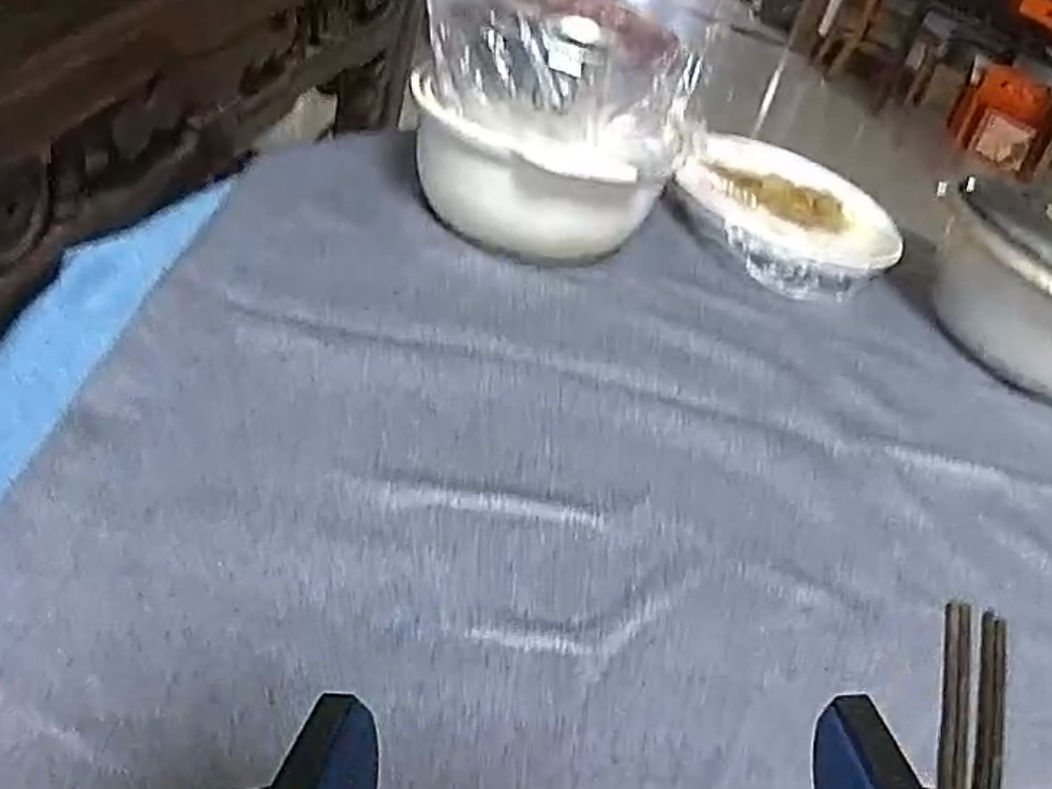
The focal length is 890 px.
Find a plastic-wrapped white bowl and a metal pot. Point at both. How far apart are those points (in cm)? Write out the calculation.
Plastic-wrapped white bowl: at (513, 194), depth ≈ 49.7 cm
Metal pot: at (1035, 291), depth ≈ 55.5 cm
Offset across the image ≈ 35.8 cm
Depth offset = 55.5 - 49.7 = 5.8 cm
Distance = √(offset across the image² + depth offset²) = √(35.8² + 5.8²) = 36.3 cm
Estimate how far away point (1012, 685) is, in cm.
38.4
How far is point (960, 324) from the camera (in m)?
0.616
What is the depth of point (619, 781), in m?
0.298
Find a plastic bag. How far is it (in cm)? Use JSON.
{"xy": [577, 70], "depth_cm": 45.6}
